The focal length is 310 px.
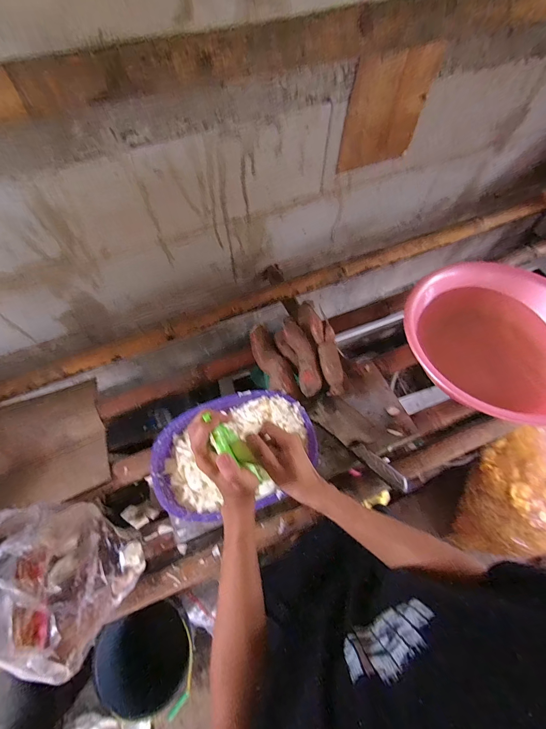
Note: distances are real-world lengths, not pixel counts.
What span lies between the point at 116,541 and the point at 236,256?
0.707 metres

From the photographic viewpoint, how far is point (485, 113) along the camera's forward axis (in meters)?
0.815

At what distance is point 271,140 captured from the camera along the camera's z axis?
0.642 meters

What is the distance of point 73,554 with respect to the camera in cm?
53.8

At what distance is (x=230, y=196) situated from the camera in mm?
710

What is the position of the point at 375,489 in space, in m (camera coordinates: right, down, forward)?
(0.203, 0.246, 0.621)

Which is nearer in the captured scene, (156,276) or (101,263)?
(101,263)

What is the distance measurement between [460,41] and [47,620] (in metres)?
1.228

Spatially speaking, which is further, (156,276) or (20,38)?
(156,276)

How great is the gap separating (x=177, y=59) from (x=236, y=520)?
0.640 metres

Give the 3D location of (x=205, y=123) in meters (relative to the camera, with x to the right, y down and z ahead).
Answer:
(-0.122, -0.433, 0.564)

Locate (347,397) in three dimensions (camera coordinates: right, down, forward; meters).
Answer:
(0.169, 0.075, 0.714)

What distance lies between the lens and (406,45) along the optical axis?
565 millimetres

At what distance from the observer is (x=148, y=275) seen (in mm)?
799

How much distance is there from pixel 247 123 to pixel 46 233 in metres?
0.441

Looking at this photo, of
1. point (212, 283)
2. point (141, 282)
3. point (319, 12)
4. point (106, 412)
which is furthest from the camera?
point (212, 283)

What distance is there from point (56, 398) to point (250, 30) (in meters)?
0.802

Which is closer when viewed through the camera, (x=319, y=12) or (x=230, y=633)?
(x=230, y=633)

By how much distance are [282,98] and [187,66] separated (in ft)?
0.674

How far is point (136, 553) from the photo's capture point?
0.553m

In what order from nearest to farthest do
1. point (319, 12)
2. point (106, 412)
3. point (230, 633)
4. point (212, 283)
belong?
point (230, 633), point (319, 12), point (106, 412), point (212, 283)

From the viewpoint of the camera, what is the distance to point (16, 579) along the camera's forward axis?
0.476 m

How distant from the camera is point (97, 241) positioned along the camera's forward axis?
0.664 meters
